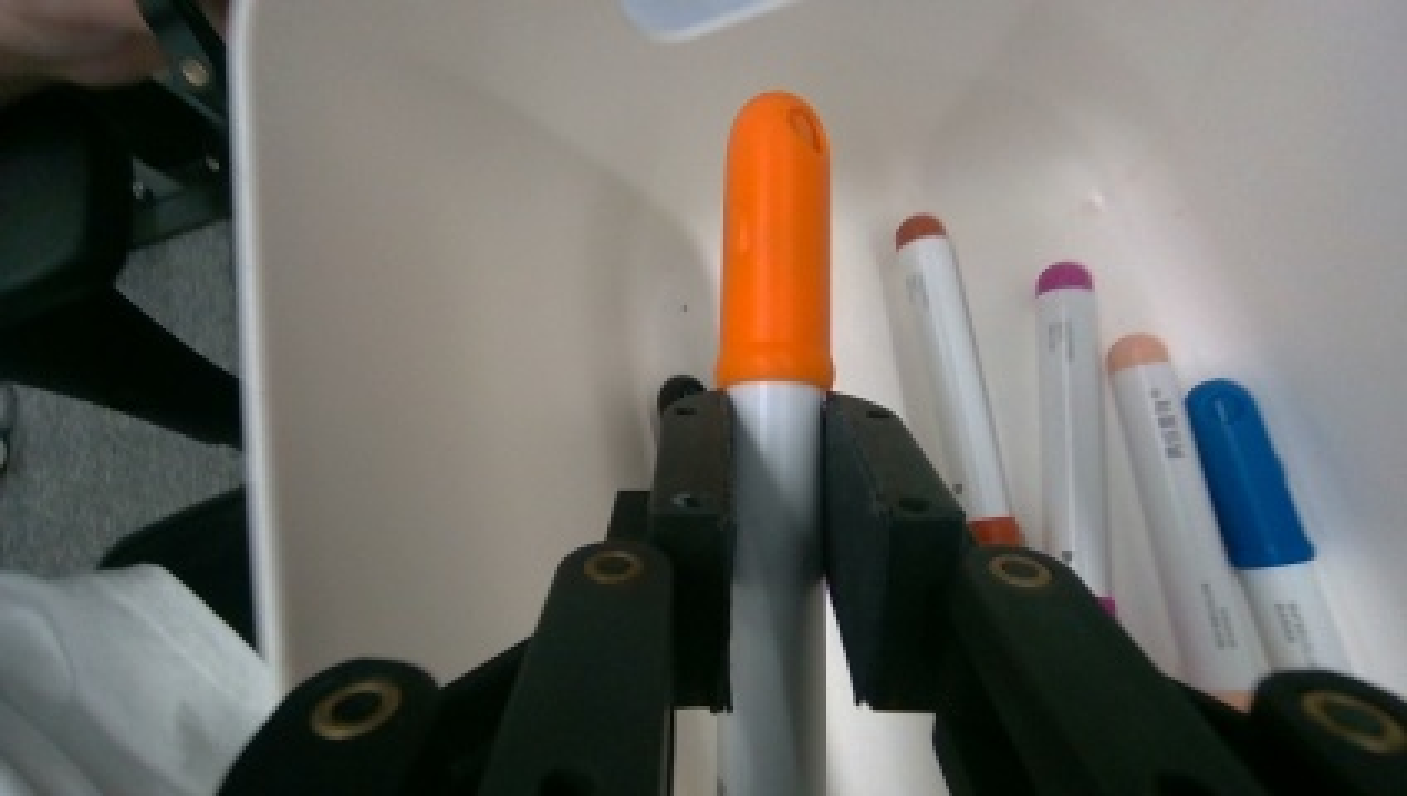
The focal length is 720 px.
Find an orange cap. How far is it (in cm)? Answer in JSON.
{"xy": [774, 346], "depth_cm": 10.1}
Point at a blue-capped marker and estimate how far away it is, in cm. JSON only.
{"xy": [1259, 519], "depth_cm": 17.0}
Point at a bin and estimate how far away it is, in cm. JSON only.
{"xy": [482, 140], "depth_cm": 14.3}
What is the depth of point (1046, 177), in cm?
20.8
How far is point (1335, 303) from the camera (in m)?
0.158
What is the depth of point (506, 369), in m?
0.143
